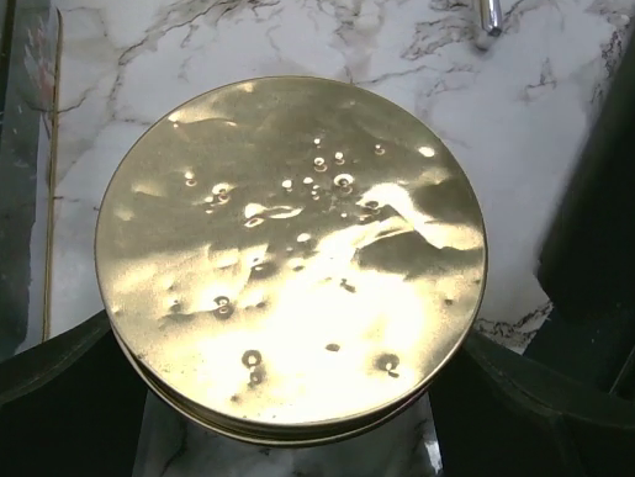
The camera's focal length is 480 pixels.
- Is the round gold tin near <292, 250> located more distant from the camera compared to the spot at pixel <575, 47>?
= no
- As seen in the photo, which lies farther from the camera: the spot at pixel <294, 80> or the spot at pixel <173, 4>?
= spot at pixel <173, 4>
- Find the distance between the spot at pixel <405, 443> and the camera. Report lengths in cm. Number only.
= 14.6
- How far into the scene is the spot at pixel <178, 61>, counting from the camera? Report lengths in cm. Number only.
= 20.9
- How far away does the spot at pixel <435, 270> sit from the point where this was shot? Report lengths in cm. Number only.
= 9.9
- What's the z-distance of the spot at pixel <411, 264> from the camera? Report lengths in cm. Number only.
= 9.9
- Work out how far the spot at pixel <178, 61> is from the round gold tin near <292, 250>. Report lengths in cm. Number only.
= 14.7
